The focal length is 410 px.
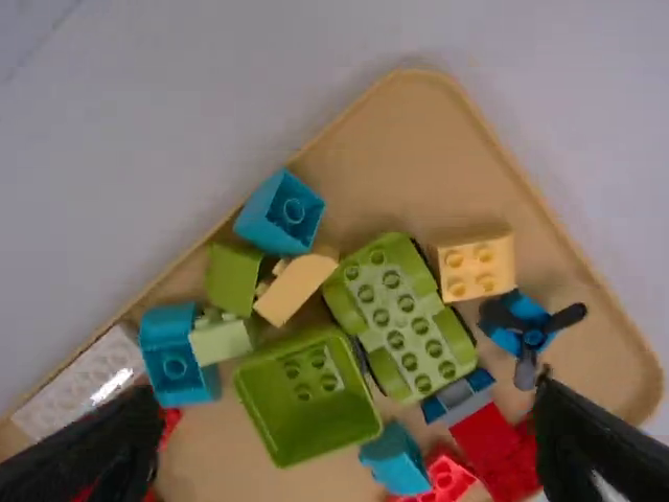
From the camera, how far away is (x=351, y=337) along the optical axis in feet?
0.76

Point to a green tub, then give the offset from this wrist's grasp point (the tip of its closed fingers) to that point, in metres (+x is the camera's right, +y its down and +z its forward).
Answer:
(304,397), offset (-0.022, 0.046, 0.134)

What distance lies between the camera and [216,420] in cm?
26.8

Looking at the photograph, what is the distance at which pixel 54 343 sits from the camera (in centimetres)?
26.0

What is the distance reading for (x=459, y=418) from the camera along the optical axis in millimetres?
247

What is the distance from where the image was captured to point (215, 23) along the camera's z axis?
0.22 m

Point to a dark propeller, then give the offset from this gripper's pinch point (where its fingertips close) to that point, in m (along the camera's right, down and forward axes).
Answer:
(532,335), offset (0.105, 0.010, 0.131)

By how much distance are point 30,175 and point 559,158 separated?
12.14 inches

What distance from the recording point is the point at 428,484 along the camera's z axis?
241 mm

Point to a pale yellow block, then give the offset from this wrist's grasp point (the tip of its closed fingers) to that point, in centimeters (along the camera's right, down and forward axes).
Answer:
[476,267], offset (7.3, -2.8, 13.0)

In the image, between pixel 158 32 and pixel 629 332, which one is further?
pixel 629 332

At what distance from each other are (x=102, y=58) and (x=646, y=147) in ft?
1.02

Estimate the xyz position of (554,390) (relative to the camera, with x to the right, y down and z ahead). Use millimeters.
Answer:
(44, 28, 84)

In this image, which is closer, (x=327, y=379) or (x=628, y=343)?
(x=327, y=379)

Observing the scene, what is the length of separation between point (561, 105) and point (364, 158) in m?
0.12

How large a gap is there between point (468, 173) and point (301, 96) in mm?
103

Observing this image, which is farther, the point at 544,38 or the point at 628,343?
the point at 628,343

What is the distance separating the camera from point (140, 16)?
21.8 cm

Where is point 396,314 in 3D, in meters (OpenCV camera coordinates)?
(0.029, 0.033, 0.224)

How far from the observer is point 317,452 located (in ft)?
0.73
